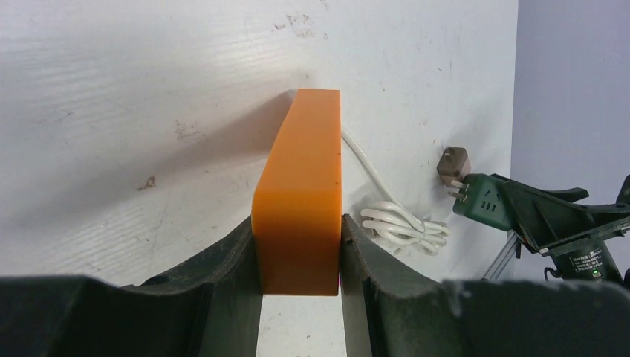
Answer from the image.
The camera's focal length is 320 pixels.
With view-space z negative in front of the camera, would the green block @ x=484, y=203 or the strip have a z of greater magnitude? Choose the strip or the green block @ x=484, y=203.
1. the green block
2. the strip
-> 1. the green block
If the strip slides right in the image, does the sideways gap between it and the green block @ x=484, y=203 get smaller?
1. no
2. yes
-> 2. yes
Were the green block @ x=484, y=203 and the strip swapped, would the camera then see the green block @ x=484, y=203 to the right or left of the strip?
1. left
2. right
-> 1. left
